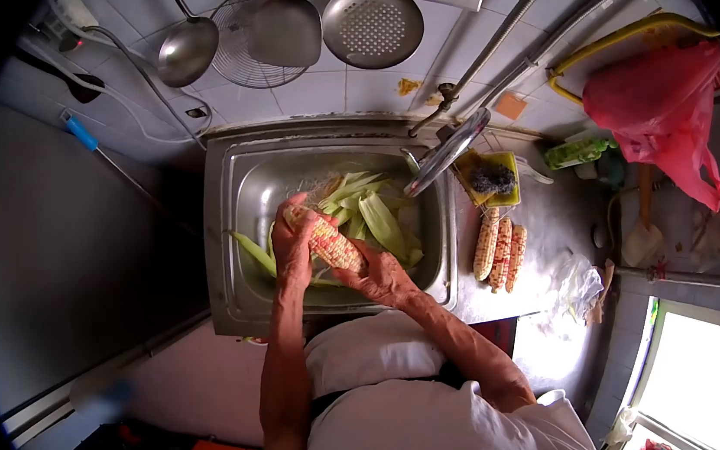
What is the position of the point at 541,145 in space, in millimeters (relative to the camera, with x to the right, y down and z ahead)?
(589, -275, 698)

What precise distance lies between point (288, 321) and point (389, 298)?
16.4 centimetres

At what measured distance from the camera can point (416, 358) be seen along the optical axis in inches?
14.81

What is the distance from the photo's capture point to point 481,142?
0.530m

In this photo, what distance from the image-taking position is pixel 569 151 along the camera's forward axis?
0.576 meters

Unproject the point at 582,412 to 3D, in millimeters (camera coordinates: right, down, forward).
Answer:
(1004, 828, 644)

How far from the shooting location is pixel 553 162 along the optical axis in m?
0.661

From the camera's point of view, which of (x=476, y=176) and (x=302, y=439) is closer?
(x=302, y=439)

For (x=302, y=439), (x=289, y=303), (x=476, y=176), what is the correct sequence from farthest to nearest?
1. (x=476, y=176)
2. (x=289, y=303)
3. (x=302, y=439)

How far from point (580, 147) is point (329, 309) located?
821mm

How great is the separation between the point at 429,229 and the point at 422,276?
0.135m

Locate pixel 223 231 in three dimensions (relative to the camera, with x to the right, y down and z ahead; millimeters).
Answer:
(-346, 12, 613)

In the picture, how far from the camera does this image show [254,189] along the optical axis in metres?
0.713

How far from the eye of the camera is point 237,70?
30.3 cm

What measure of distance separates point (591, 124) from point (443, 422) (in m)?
0.764

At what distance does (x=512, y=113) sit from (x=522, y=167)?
20.5 centimetres

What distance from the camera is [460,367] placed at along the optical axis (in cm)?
37.0

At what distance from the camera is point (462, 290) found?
0.649 m

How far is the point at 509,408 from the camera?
29.7 centimetres

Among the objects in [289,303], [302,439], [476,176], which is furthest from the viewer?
[476,176]

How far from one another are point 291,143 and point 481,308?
2.171 ft

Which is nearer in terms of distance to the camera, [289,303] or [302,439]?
[302,439]
